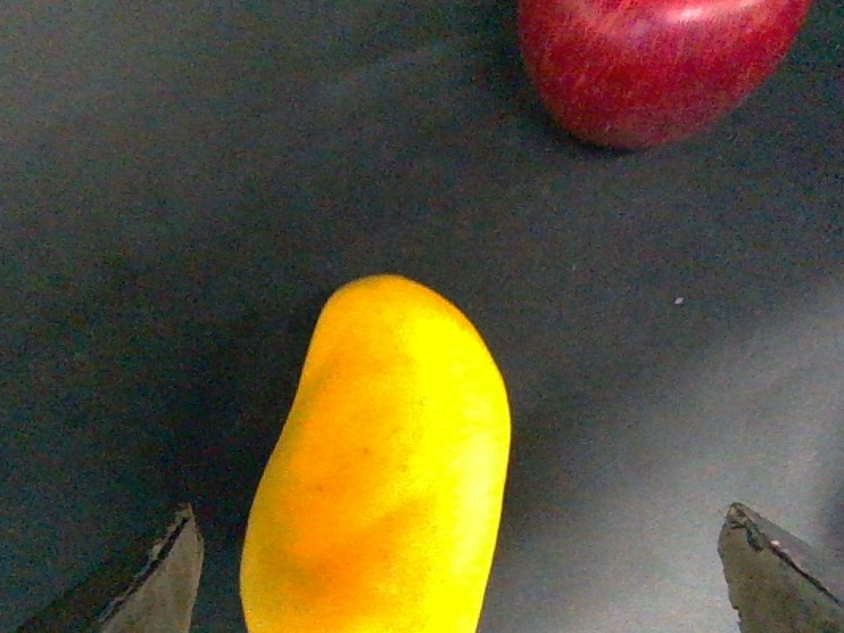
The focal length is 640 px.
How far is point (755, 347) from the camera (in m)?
0.192
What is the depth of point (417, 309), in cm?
16.2
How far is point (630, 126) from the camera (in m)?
0.181
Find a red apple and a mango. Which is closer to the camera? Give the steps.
Red apple: pixel (634, 67), depth ≈ 16.2 cm
Mango: pixel (375, 512), depth ≈ 13.4 cm
Comparison: 13.4 < 16.2
Closer: mango
